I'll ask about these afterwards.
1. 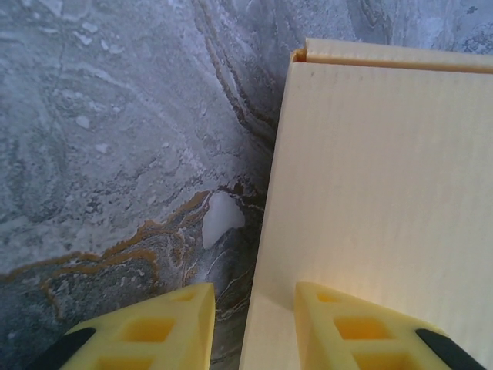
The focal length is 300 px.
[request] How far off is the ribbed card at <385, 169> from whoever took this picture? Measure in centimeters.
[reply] approx. 8.6 centimetres
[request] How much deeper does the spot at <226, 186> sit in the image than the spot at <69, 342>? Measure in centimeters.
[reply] approx. 4.6 centimetres
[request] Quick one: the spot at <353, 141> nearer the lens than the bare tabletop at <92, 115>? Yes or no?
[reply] no
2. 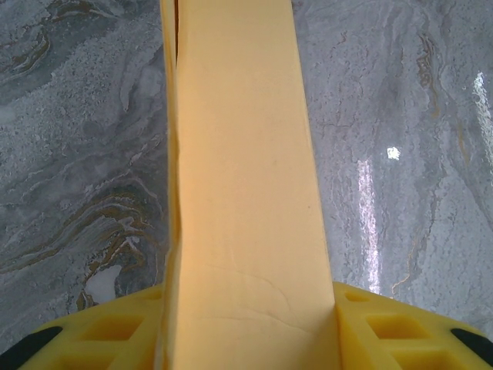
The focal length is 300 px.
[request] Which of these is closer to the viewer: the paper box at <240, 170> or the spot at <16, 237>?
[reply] the paper box at <240, 170>
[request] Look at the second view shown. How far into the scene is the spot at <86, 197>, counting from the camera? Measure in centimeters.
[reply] approx. 17.9 centimetres
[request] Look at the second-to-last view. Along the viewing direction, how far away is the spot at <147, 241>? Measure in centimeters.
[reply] approx. 8.2 centimetres
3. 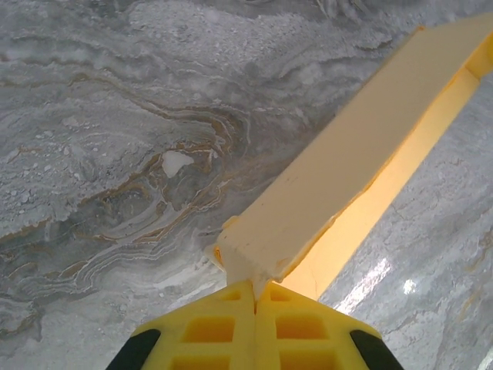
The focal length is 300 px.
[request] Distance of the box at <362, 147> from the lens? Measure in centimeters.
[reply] approx. 11.2 centimetres
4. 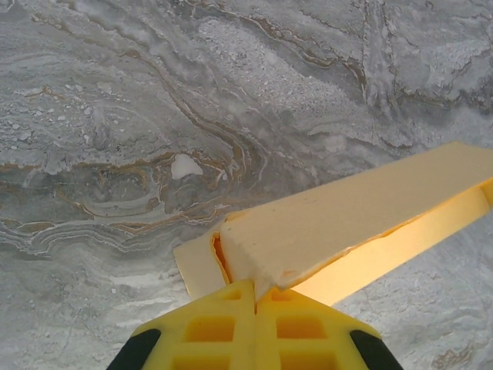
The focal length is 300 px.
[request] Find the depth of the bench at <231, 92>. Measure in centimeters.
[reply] approx. 23.9 centimetres
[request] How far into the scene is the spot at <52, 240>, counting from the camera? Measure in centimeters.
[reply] approx. 17.3 centimetres
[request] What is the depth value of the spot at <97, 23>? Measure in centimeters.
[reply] approx. 21.3 centimetres
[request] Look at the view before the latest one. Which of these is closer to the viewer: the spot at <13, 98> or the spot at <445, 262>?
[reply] the spot at <13, 98>
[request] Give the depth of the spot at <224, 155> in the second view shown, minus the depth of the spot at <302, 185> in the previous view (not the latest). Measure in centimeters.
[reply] -3.3 centimetres
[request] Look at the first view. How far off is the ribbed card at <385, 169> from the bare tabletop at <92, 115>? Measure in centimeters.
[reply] approx. 7.7 centimetres
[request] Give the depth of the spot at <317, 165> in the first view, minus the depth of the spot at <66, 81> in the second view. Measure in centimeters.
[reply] -11.3 centimetres
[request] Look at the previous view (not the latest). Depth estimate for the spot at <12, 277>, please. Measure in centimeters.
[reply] approx. 18.2 centimetres
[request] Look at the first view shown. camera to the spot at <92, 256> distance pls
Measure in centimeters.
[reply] approx. 7.1 centimetres
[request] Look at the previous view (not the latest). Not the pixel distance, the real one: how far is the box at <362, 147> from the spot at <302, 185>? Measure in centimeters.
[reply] approx. 2.6 centimetres
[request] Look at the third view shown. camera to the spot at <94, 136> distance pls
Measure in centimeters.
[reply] approx. 20.8 centimetres
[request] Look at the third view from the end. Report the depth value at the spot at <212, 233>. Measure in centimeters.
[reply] approx. 7.3 centimetres
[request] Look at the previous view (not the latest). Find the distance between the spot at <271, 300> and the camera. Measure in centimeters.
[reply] approx. 7.6 centimetres
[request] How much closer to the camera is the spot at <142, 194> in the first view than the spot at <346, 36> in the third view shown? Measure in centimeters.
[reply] 18.7 centimetres
